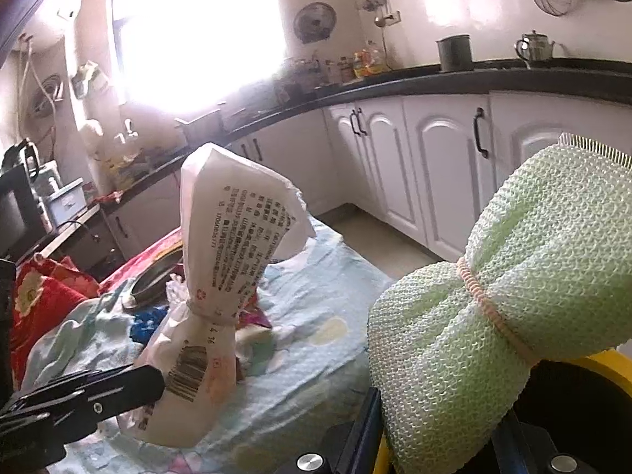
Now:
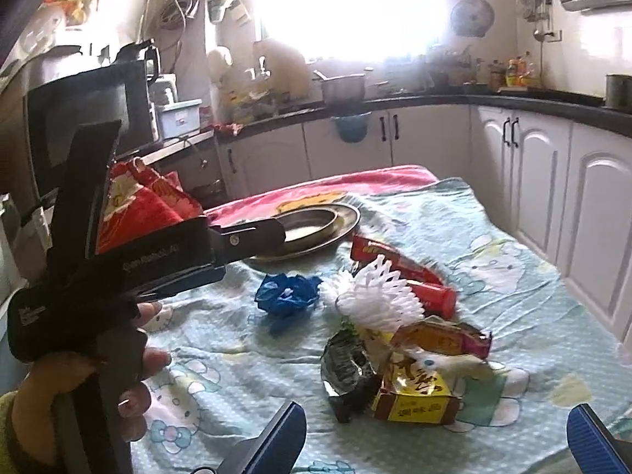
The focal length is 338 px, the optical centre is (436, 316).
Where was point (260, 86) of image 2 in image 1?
[132, 148]
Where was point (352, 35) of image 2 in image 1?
[205, 73]
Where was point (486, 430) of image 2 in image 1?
[262, 377]
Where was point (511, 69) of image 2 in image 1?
[357, 62]
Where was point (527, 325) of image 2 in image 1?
[306, 291]
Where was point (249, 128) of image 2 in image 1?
[129, 191]
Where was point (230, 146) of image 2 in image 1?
[117, 214]
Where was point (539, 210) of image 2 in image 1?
[398, 186]
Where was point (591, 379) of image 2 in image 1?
[350, 317]
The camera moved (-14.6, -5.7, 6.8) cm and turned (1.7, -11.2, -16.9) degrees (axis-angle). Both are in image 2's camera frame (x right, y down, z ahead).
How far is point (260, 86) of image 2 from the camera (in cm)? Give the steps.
In image 1: (132, 148)
Lens distortion: too large to triangulate
Estimated depth ≈ 136.2 cm
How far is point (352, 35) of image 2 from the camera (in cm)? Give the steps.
In image 1: (205, 73)
Lens distortion: too large to triangulate
Estimated depth ≈ 146.7 cm
